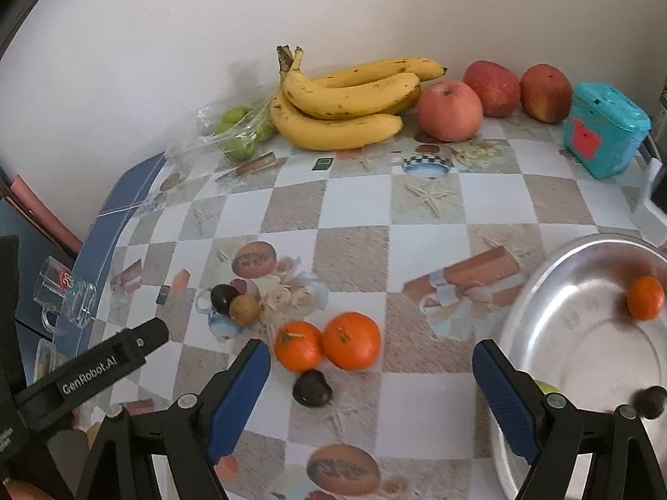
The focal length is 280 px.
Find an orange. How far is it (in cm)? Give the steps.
Location: (351, 339)
Edges: (322, 340), (380, 340)
Size in pixels = 380 - 322 = 58 px
True size ~ 3.7 cm
Depth = focal length * true size / size in pixels = 280 * 3.7 / 58 = 17.9 cm
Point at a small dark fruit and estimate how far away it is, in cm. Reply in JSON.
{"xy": [312, 391], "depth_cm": 17.4}
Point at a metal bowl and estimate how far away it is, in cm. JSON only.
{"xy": [569, 331], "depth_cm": 17.0}
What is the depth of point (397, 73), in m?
0.277
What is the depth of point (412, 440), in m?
0.163
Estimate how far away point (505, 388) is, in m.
0.079
